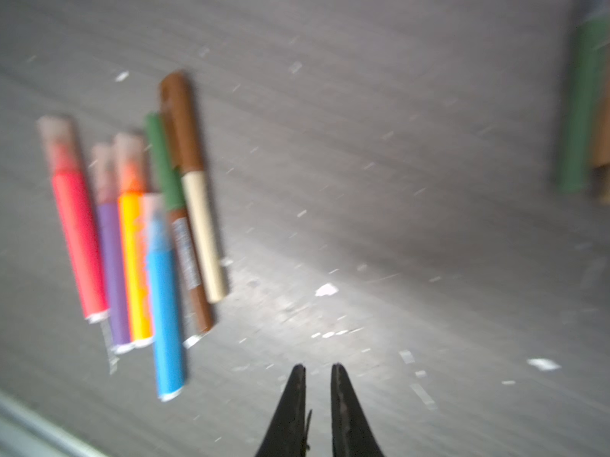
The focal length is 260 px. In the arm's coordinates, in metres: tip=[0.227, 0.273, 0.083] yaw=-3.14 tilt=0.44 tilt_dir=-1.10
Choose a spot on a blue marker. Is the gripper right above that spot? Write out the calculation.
Blue marker: pixel (159, 258)
Going straight down, the gripper lands at: (341, 304)
Offset right in the picture ≈ -0.118 m
Offset up in the picture ≈ 0.028 m
Picture right, in the arm's axes = (cos(yaw), sin(yaw)) = (cos(-3.14), sin(-3.14)) = (-1.000, -0.002)
Picture up, in the arm's axes = (-sin(yaw), cos(yaw)) = (0.002, -1.000)
Move = offset right · picture right + offset up · picture up = -0.118 · (-1.000, -0.002) + 0.028 · (0.002, -1.000) = (0.118, -0.028) m
New position = tip + move = (0.227, 0.273) + (0.118, -0.028) = (0.345, 0.245) m
Distance to move = √(0.118² + (-0.028)²) = 0.121 m
Lined up (within 0.02 m)? 0.121 ≥ 0.02, so no
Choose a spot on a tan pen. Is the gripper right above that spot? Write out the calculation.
Tan pen: pixel (177, 110)
Going straight down, the gripper lands at: (341, 304)
Offset right in the picture ≈ -0.099 m
Offset up in the picture ≈ 0.114 m
Picture right, in the arm's axes = (cos(yaw), sin(yaw)) = (cos(-3.14), sin(-3.14)) = (-1.000, -0.002)
Picture up, in the arm's axes = (-sin(yaw), cos(yaw)) = (0.002, -1.000)
Move = offset right · picture right + offset up · picture up = -0.099 · (-1.000, -0.002) + 0.114 · (0.002, -1.000) = (0.099, -0.114) m
New position = tip + move = (0.227, 0.273) + (0.099, -0.114) = (0.326, 0.159) m
Distance to move = √(0.099² + (-0.114)²) = 0.151 m
Lined up (within 0.02 m)? 0.151 ≥ 0.02, so no
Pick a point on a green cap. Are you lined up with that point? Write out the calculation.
Green cap: pixel (169, 179)
Going straight down, the gripper lands at: (341, 304)
Offset right in the picture ≈ -0.107 m
Offset up in the picture ≈ 0.075 m
Picture right, in the arm's axes = (cos(yaw), sin(yaw)) = (cos(-3.14), sin(-3.14)) = (-1.000, -0.002)
Picture up, in the arm's axes = (-sin(yaw), cos(yaw)) = (0.002, -1.000)
Move = offset right · picture right + offset up · picture up = -0.107 · (-1.000, -0.002) + 0.075 · (0.002, -1.000) = (0.107, -0.075) m
New position = tip + move = (0.227, 0.273) + (0.107, -0.075) = (0.334, 0.198) m
Distance to move = √(0.107² + (-0.075)²) = 0.131 m
Lined up (within 0.02 m)? 0.131 ≥ 0.02, so no
